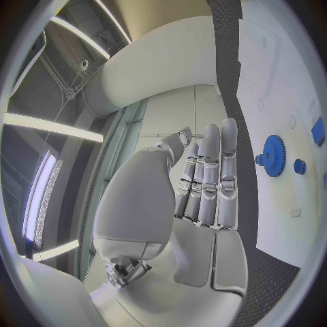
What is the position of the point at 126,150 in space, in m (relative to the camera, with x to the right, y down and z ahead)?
(-0.821, -0.238, 1.869)

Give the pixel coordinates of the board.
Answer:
[279, 225]

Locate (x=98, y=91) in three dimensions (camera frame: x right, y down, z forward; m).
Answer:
(-1.107, -0.968, 1.134)

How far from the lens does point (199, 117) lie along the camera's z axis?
120.5 cm

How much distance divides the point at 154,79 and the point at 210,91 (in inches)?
37.22

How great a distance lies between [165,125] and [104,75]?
3.631 ft

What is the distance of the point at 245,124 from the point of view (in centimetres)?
20.9

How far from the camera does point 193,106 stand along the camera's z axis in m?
1.287

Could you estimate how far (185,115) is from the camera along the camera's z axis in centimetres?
127.9

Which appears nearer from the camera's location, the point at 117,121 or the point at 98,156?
the point at 98,156

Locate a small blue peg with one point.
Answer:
(300, 166)

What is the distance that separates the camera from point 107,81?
1025mm

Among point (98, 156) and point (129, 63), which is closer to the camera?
point (129, 63)

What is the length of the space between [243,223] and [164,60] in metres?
1.310

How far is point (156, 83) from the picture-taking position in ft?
3.603

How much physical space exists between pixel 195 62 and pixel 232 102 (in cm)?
91.2

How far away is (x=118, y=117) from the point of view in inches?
74.20

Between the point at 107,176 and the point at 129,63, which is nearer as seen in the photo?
the point at 129,63

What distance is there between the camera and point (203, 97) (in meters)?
1.275
